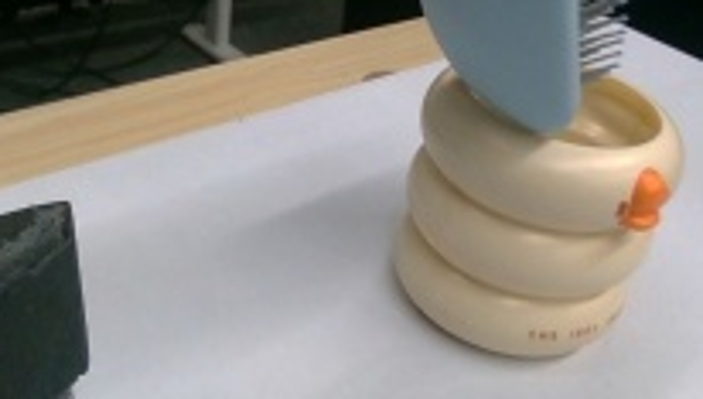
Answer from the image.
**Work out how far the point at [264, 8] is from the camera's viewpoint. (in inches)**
Roughly 88.0 in.

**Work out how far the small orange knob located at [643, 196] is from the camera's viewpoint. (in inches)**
Roughly 9.9 in.

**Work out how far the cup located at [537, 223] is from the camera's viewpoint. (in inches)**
Roughly 10.3 in.

